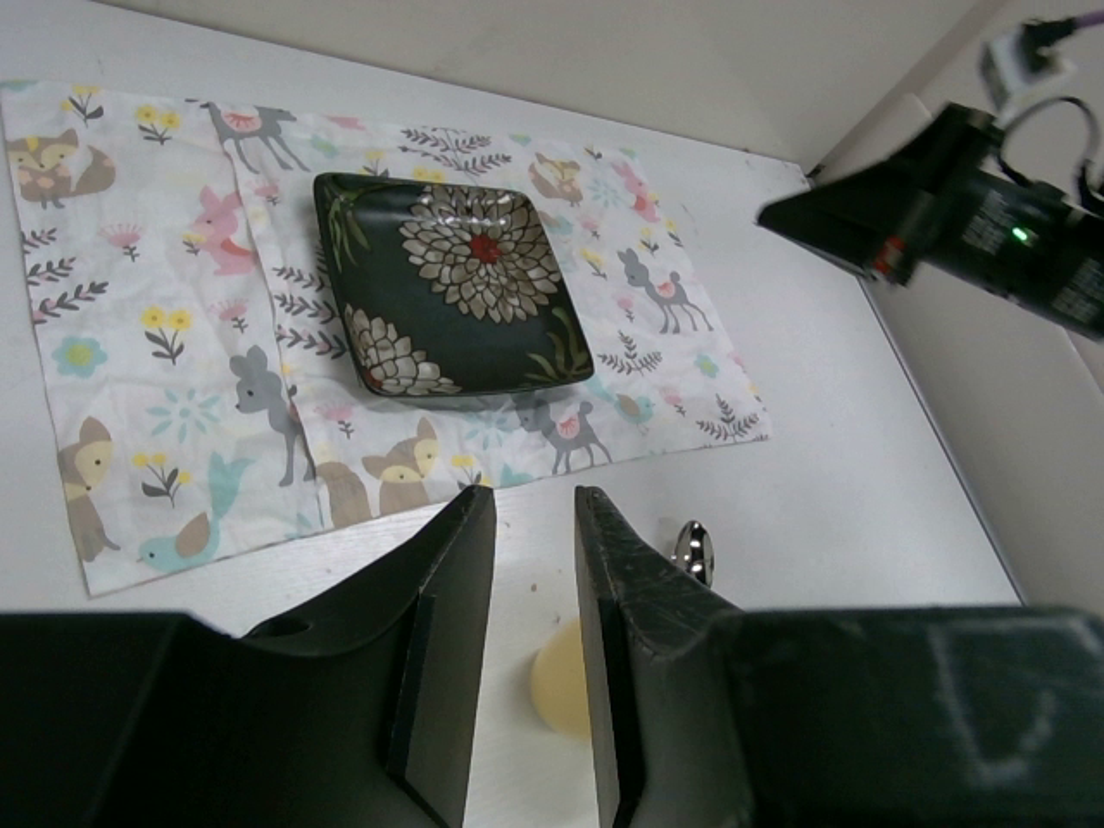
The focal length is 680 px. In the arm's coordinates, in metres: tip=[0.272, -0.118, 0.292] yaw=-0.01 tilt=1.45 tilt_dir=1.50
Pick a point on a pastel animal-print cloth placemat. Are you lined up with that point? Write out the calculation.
Pastel animal-print cloth placemat: at (219, 430)
Going straight down, the gripper lands at: (314, 693)
Gap right in the image ≈ -0.080 m
Gap up in the image ≈ 0.141 m
Image right, in the arm's axes = (cos(yaw), sin(yaw)) = (cos(-0.01), sin(-0.01)) = (1.000, -0.010)
Image up, in the arm's axes = (-sin(yaw), cos(yaw)) = (0.010, 1.000)
Move = gap right × image right + gap up × image up = -0.080 × (1.000, -0.010) + 0.141 × (0.010, 1.000) = (-0.079, 0.142) m
Target = tip + move = (0.272, -0.118) + (-0.079, 0.142) = (0.193, 0.024) m
Distance to move = √((-0.079)² + 0.142²) = 0.162 m
Lined up (within 0.02 m)? 0.162 ≥ 0.02, so no
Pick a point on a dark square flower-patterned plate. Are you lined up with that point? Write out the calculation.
Dark square flower-patterned plate: at (451, 292)
Going straight down, the gripper lands at: (314, 693)
Gap right in the image ≈ 0.049 m
Gap up in the image ≈ 0.297 m
Image right, in the arm's axes = (cos(yaw), sin(yaw)) = (cos(-0.01), sin(-0.01)) = (1.000, -0.010)
Image up, in the arm's axes = (-sin(yaw), cos(yaw)) = (0.010, 1.000)
Move = gap right × image right + gap up × image up = 0.049 × (1.000, -0.010) + 0.297 × (0.010, 1.000) = (0.052, 0.297) m
Target = tip + move = (0.272, -0.118) + (0.052, 0.297) = (0.324, 0.179) m
Distance to move = √(0.052² + 0.297²) = 0.302 m
Lined up (within 0.02 m)? 0.302 ≥ 0.02, so no
